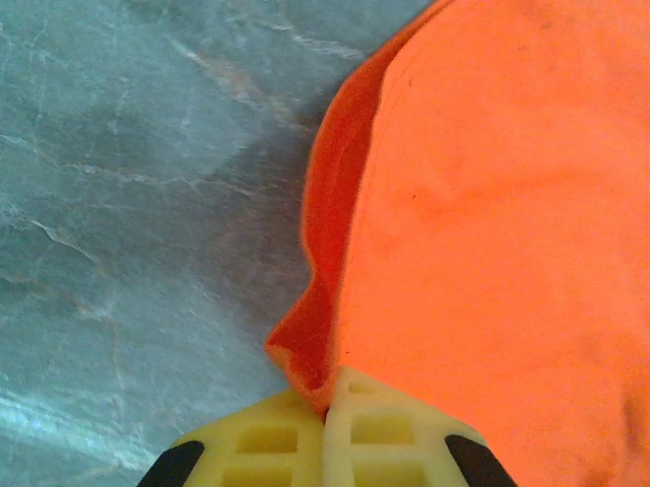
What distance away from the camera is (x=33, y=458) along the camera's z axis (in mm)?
150

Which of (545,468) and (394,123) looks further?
(545,468)

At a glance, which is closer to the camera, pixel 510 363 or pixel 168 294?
pixel 168 294

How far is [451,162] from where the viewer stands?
0.203 meters

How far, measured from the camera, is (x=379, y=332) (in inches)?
8.30

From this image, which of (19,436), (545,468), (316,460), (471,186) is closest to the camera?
(316,460)

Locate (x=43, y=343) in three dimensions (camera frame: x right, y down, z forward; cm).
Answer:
(-10.0, 3.6, 14.3)

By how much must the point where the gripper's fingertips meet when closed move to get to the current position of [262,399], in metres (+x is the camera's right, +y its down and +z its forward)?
(-0.029, 0.040, 0.099)

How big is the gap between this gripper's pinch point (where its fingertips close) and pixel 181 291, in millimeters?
91

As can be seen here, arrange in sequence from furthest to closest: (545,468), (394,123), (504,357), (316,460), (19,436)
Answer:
(545,468), (504,357), (394,123), (19,436), (316,460)

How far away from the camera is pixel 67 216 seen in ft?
0.452

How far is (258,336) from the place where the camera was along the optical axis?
0.183 meters

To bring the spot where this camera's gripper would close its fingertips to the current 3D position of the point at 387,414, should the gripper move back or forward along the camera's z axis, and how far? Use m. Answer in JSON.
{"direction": "back", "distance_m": 0.022}

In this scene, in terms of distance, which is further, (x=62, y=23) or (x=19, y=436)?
(x=19, y=436)

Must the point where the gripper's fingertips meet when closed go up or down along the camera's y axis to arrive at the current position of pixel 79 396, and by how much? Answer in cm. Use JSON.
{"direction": "down", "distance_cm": 2.4}

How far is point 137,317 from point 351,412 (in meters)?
0.114

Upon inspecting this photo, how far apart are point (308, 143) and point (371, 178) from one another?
3.5 cm

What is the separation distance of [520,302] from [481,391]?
6.4 cm

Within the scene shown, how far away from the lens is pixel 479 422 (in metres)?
0.271

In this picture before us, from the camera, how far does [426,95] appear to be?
0.632 ft

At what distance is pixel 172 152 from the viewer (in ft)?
0.488

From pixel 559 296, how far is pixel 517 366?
0.185 feet

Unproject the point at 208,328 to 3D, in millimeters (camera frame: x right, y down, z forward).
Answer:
(-48, 36, 171)

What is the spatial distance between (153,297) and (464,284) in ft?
0.549

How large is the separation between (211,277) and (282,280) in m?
0.032

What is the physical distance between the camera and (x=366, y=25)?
173 millimetres

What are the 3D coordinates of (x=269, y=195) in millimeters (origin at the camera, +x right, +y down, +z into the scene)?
(-21, -21, 170)
